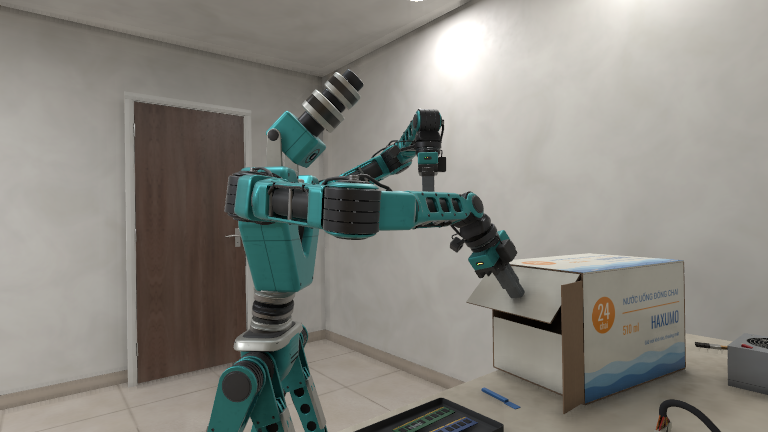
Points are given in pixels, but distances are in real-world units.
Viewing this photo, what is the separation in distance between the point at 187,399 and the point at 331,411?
3.181 ft

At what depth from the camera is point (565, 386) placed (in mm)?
783

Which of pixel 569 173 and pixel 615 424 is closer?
pixel 615 424

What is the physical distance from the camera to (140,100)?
3.011 m

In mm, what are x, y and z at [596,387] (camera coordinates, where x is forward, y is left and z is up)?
(849, -423, -342)

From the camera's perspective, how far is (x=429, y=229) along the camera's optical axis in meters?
2.968

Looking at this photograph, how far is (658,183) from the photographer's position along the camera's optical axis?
1.864 metres

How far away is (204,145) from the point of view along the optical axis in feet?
10.798

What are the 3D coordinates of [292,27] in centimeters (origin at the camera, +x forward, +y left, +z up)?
(300.7, 64.6, 133.0)

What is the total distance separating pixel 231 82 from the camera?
3535 millimetres

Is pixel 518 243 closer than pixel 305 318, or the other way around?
pixel 518 243

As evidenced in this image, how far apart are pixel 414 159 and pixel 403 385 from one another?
5.179 ft

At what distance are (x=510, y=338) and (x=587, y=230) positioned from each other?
1.336 m

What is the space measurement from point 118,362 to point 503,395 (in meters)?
3.081

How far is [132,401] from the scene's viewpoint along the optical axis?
2.718m

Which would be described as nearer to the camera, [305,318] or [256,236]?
[256,236]

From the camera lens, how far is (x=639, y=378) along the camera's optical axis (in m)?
0.924

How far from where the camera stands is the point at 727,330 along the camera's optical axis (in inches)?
66.17

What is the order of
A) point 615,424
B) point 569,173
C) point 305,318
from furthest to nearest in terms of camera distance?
point 305,318 → point 569,173 → point 615,424

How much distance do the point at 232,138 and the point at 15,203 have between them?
1.436m

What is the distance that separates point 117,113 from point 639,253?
3.361m

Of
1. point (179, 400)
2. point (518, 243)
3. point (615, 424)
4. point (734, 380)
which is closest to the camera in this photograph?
point (615, 424)

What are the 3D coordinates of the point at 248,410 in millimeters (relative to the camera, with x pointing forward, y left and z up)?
(944, 300, -431)
